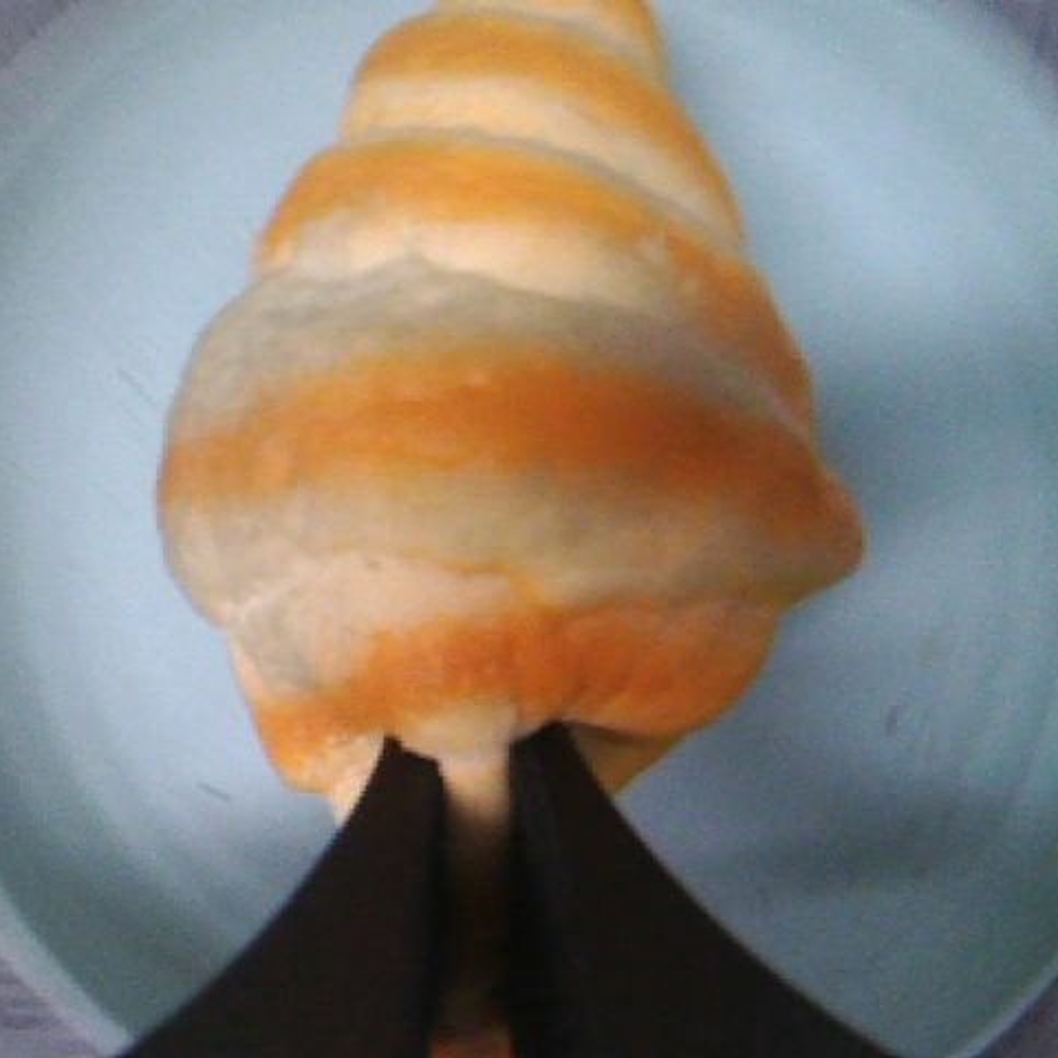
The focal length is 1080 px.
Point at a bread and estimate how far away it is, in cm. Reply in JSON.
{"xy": [497, 483], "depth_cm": 9.9}
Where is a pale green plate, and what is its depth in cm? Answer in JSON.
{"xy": [922, 810], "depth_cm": 17.0}
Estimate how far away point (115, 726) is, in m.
0.18
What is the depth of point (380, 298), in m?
0.11
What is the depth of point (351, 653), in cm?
10.3
